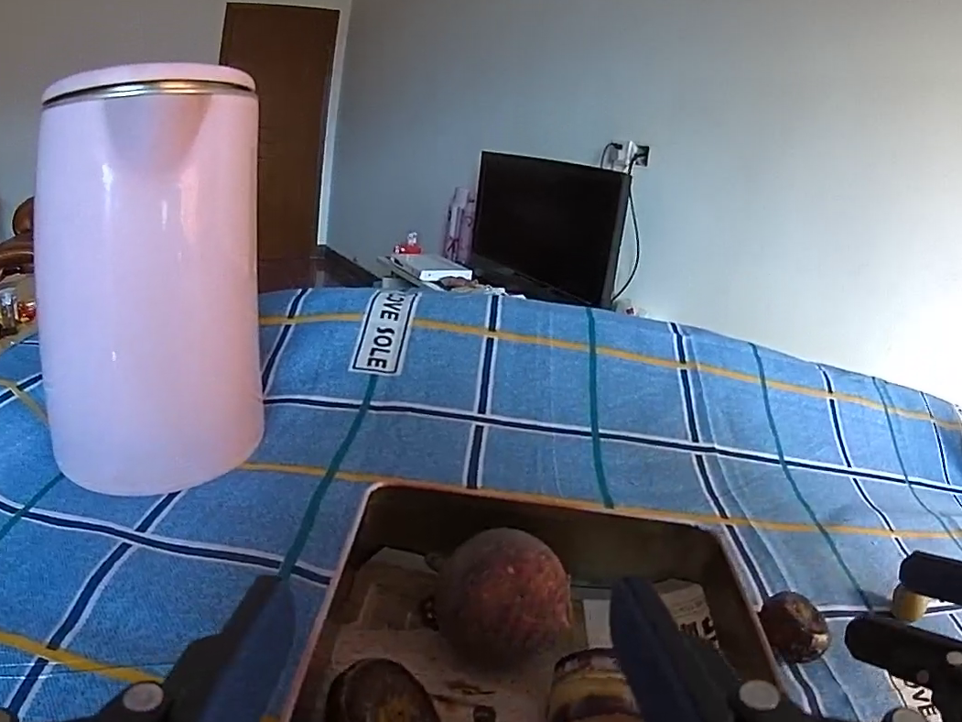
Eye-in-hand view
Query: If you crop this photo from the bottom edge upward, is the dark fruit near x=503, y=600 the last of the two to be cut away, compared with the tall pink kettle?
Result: No.
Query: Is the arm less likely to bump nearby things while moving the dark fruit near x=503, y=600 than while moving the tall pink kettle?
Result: Yes.
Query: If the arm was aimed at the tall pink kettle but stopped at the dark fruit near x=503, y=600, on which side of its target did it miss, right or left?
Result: Right.
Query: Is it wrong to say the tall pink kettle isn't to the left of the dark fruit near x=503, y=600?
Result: Yes.
